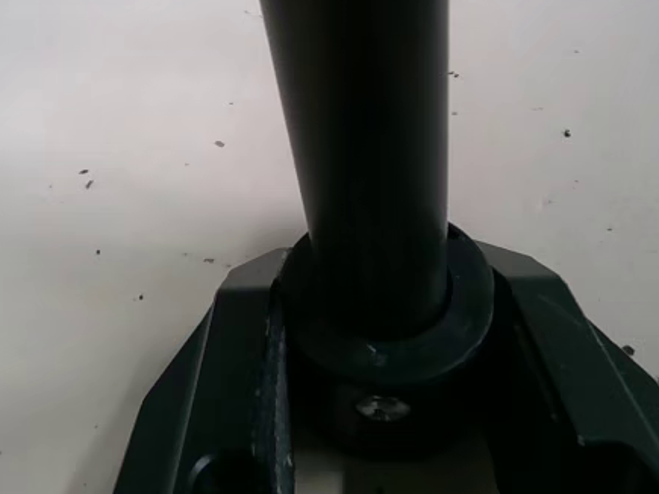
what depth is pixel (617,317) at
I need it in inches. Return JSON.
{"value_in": 4.0}
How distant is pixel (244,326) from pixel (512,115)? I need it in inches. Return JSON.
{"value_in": 3.6}
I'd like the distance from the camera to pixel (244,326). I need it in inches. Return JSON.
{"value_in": 2.7}
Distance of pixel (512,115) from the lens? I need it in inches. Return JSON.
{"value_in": 5.3}
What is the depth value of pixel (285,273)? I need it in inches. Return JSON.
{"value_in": 3.1}
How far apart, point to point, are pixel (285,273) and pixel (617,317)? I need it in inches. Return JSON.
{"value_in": 2.3}
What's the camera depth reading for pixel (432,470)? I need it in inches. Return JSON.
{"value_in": 3.4}
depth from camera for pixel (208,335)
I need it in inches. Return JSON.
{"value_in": 2.7}
